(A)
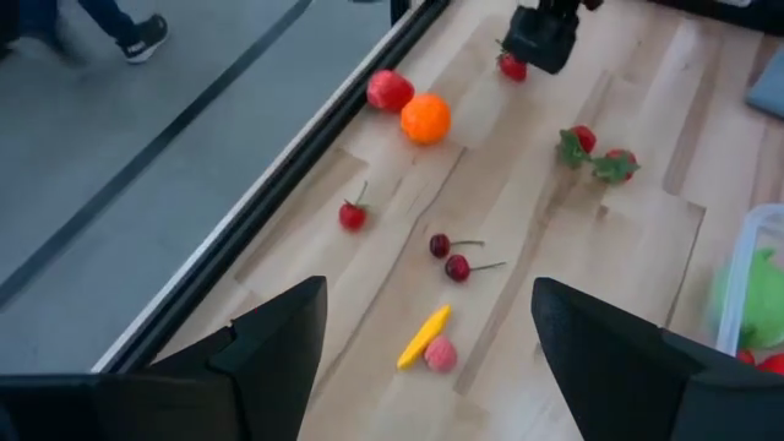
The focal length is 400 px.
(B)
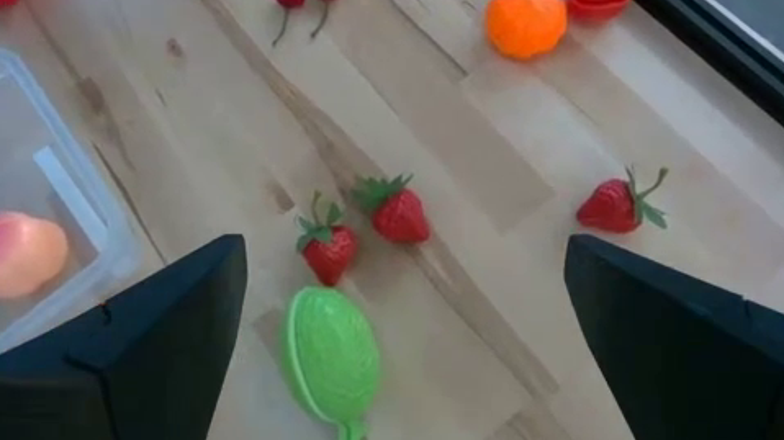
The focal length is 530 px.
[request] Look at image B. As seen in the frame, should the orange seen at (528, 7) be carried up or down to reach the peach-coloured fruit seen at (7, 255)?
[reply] down
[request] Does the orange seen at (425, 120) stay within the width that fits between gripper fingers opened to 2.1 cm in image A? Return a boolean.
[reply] False
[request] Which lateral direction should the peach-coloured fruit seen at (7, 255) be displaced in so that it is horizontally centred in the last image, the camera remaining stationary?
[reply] right
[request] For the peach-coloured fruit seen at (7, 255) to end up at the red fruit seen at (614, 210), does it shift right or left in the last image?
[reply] right
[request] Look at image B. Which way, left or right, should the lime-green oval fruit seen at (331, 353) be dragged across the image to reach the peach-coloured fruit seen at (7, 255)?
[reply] left
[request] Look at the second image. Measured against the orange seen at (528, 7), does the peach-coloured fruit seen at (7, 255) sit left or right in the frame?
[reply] left
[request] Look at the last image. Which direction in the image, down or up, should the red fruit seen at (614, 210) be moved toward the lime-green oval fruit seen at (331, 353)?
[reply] down
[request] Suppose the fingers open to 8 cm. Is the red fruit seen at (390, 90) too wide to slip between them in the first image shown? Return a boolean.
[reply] False
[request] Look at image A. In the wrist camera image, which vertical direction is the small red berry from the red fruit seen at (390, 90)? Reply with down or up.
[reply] down
